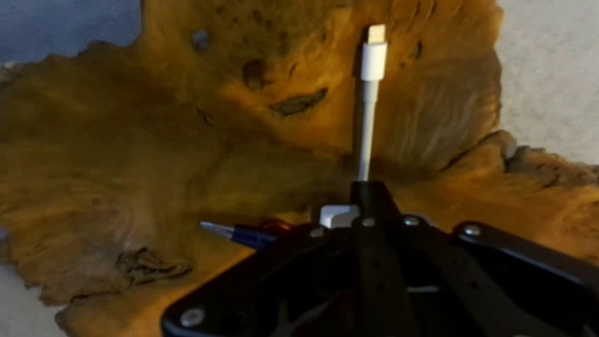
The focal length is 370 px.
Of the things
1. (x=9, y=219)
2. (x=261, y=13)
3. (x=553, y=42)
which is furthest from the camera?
(x=553, y=42)

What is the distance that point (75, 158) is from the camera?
0.498 ft

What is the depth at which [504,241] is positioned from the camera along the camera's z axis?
0.114 metres

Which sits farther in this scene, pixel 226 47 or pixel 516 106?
pixel 516 106

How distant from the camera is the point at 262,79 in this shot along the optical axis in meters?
0.140

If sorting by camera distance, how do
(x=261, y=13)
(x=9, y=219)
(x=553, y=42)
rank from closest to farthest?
(x=261, y=13) < (x=9, y=219) < (x=553, y=42)

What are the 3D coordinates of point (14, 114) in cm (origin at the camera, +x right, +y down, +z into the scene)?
(-10.8, -2.0, 14.1)

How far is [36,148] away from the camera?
147mm

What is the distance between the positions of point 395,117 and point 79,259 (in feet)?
0.489

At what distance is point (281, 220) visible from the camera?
0.175 meters

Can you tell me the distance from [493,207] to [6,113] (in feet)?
0.656

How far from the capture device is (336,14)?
12.8cm

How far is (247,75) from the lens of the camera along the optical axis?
13.8cm

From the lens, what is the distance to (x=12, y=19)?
0.577 ft

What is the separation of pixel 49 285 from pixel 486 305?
170 mm

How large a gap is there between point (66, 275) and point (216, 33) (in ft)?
0.405

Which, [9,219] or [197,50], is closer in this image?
[197,50]

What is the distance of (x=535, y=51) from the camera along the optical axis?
0.182 metres

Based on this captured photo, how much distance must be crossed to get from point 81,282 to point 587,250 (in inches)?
8.67

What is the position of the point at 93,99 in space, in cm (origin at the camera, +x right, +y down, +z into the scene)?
(-7.9, -2.6, 14.2)

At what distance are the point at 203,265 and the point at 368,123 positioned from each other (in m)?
0.099

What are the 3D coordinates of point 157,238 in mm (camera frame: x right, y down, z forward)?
(-64, 32, 167)

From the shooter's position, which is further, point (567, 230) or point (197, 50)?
point (567, 230)
